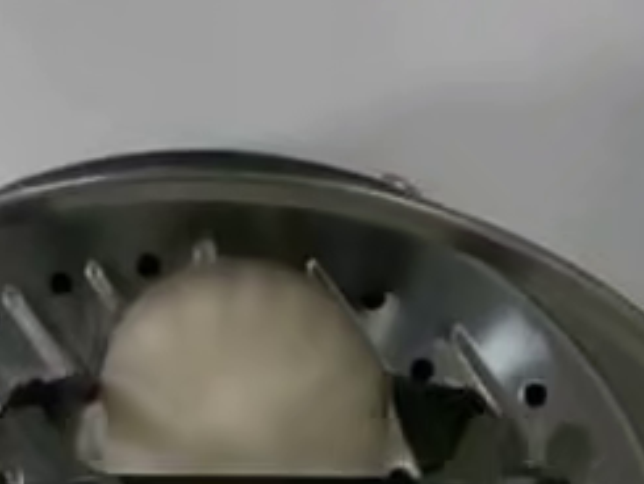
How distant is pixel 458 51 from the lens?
0.387 m

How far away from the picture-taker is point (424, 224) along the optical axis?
17.3 cm

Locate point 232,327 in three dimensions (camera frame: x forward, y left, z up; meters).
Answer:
(0.229, 0.025, -0.022)

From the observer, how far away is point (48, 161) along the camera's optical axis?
36.5cm

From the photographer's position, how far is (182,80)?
1.213 feet

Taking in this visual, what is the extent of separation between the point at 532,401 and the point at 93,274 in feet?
0.424

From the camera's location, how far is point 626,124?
1.317 feet

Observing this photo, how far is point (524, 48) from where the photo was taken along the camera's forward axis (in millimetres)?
391

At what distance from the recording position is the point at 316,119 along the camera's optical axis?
1.250 feet

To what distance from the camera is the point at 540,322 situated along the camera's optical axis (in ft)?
0.815

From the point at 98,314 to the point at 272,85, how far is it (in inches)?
6.78

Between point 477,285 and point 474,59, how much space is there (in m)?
0.171

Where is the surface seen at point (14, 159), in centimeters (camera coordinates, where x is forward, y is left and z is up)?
(36.3, 13.6, 3.6)

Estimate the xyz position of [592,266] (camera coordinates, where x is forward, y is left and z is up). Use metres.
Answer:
(0.405, -0.118, -0.010)

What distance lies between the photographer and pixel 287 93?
1.238ft

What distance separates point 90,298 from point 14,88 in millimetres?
166
